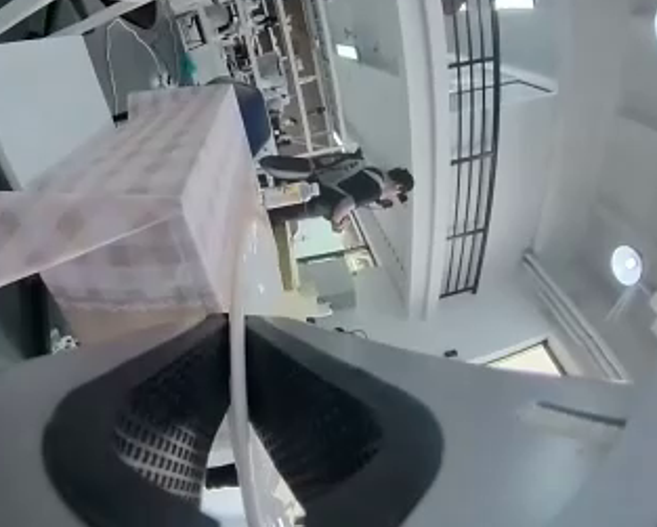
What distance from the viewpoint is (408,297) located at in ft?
17.729

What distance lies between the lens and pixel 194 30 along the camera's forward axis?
8.645 feet

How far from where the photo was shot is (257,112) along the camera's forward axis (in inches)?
51.14

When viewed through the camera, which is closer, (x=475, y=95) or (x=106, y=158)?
(x=106, y=158)

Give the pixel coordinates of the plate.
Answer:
[242,414]

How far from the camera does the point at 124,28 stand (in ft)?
4.355

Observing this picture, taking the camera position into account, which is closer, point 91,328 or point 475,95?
point 91,328

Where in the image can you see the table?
(129, 204)

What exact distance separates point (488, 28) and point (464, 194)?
85.87 inches

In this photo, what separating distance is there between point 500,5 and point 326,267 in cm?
490.4

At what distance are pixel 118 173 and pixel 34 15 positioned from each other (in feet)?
3.532

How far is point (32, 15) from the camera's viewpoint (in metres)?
0.576

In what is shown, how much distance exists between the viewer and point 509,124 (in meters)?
3.883

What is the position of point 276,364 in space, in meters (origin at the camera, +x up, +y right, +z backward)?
(-0.030, -0.014, -0.096)

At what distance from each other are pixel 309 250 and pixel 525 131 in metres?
4.200

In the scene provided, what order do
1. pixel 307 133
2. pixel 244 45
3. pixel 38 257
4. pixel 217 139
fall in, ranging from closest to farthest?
1. pixel 38 257
2. pixel 217 139
3. pixel 244 45
4. pixel 307 133

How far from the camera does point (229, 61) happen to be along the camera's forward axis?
292.2 centimetres

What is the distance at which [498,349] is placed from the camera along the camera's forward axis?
4.998 m

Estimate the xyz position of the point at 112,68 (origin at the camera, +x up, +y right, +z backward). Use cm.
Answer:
(100.5, -113.4, -120.4)
